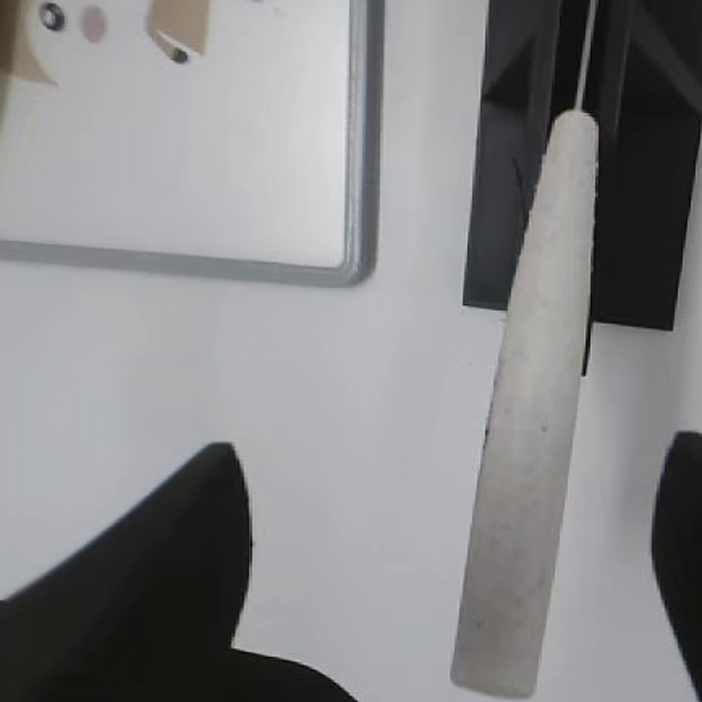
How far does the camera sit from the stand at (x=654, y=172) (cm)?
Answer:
28 centimeters.
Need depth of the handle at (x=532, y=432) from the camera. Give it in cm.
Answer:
17 centimeters.
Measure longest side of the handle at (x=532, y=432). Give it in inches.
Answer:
5 inches.
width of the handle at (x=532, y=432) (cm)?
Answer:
2 centimeters.
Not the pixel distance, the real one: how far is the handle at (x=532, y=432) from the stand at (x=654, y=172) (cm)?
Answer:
15 centimeters.
